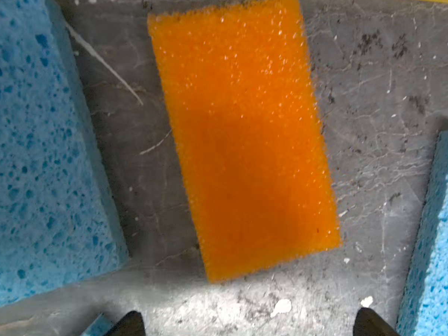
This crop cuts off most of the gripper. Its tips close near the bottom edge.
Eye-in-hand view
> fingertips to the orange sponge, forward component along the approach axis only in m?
0.050 metres
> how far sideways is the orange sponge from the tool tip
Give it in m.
left by 0.001 metres
